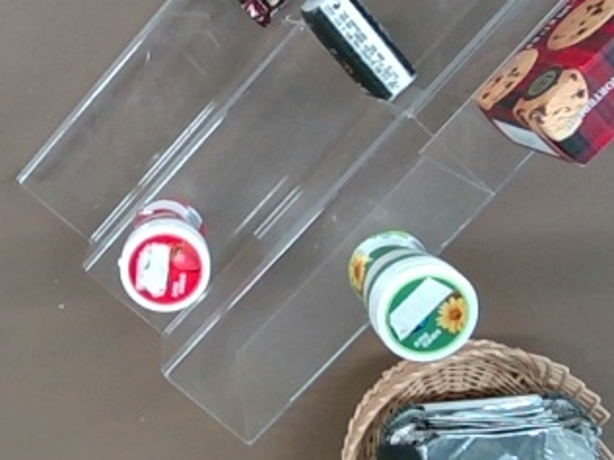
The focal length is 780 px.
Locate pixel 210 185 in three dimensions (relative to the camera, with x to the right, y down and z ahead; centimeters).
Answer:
(-7.7, -3.6, 61.3)

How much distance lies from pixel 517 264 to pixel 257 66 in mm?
270

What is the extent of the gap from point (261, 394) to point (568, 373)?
9.55 inches

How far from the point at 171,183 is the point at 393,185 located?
0.173 m

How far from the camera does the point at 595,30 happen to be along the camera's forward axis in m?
0.392

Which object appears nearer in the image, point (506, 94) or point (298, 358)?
point (506, 94)

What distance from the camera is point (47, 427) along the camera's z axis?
2.090 ft

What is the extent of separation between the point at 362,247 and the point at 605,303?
303 mm

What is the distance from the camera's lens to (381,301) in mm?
400

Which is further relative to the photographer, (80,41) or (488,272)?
(488,272)

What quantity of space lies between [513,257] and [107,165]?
338mm

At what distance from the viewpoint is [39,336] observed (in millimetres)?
617

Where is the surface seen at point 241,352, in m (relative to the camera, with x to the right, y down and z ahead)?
(-0.052, 0.098, 0.621)

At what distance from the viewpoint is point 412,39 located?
603 mm

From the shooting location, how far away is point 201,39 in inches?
22.85

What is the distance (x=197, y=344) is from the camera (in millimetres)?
610

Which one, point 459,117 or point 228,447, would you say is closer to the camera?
point 459,117

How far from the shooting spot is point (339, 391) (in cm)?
67.4

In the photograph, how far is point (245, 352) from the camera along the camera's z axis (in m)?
0.621

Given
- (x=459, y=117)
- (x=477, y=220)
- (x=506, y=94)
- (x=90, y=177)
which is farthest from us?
(x=477, y=220)

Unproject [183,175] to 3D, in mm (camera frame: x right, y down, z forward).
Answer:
(-98, -43, 609)

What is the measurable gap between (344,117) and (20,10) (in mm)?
264

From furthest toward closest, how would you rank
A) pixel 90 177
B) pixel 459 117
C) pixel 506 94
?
pixel 90 177 > pixel 459 117 > pixel 506 94
